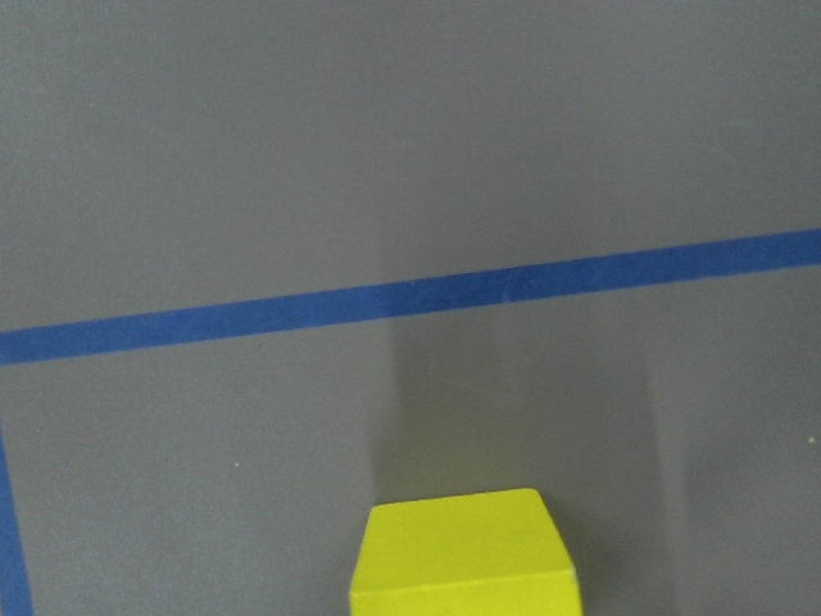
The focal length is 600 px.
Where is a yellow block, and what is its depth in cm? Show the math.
Position in the image: (477, 555)
Endpoints: (361, 552), (566, 552)
Apparent size = 566 - 361 = 205 px
True size ≈ 4.9 cm
Distance from the camera = focal length × true size / apparent size = 600 × 4.9 / 205 = 14.3 cm
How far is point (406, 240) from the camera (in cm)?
17.1
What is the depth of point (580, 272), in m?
0.170
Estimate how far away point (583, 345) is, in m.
0.172
